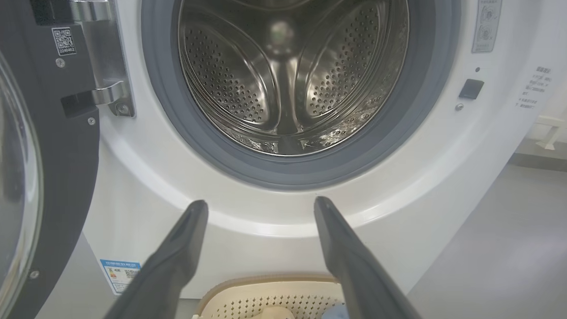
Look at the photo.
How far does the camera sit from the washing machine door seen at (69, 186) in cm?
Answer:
Around 22cm.
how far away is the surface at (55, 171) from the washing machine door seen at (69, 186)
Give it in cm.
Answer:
Around 2cm.
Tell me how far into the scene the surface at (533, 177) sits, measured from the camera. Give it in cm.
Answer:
Around 123cm.
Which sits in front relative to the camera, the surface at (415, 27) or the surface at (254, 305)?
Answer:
The surface at (415, 27).
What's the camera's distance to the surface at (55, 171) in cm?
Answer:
Around 20cm.
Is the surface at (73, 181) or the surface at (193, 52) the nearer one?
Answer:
The surface at (73, 181).
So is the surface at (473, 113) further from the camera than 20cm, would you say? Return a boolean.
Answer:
True
